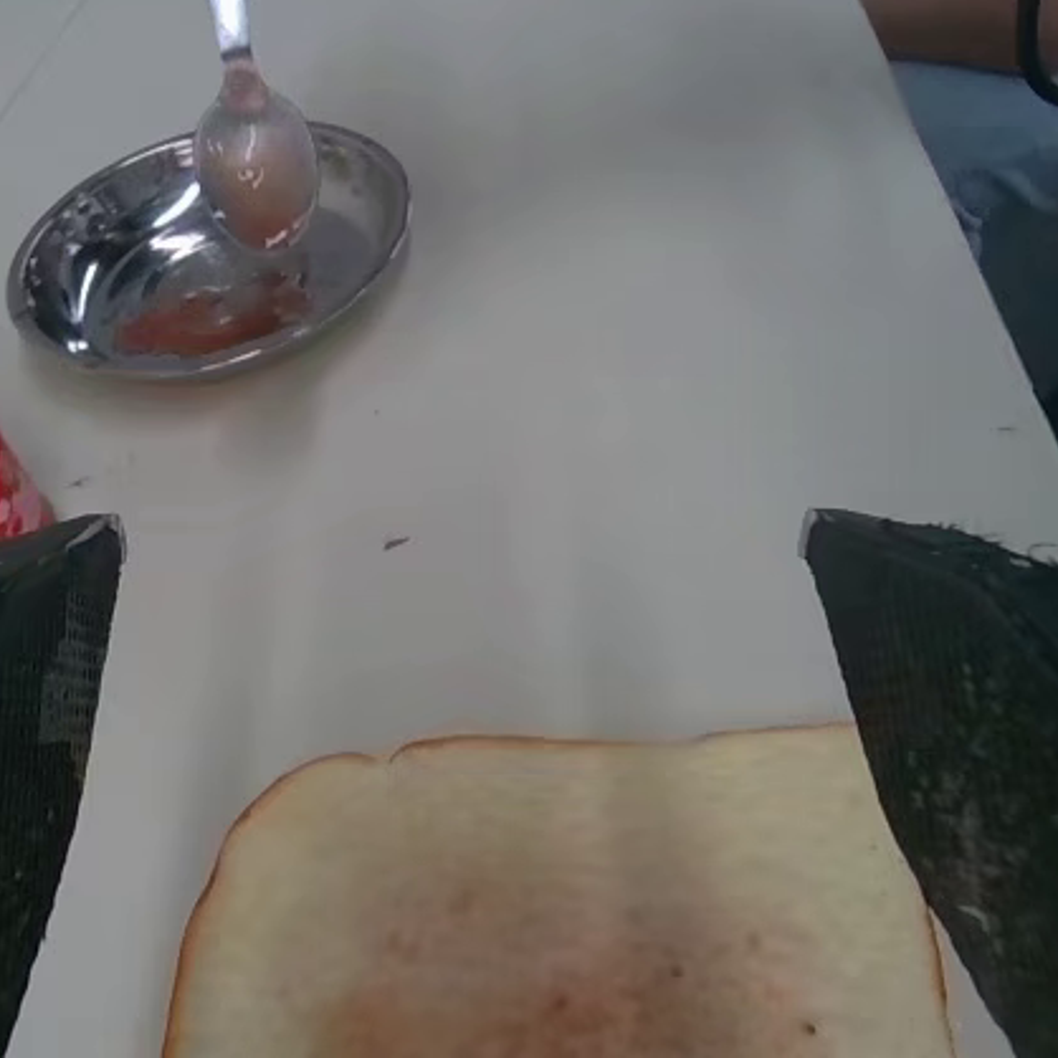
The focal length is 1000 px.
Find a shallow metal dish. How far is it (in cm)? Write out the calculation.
Location: (132, 236)
Opposite edges: (10, 274), (406, 237)
Size in pixels = √((406 - 10)² + (274 - 237)²) = 398 px
True size ≈ 13.4 cm
Distance = focal length × true size / size in pixels = 1000 × 13.4 / 398 = 33.7 cm
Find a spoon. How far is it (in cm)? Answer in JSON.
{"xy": [256, 145], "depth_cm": 28.1}
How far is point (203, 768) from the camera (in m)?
0.23
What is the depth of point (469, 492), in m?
0.27
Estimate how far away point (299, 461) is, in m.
0.29
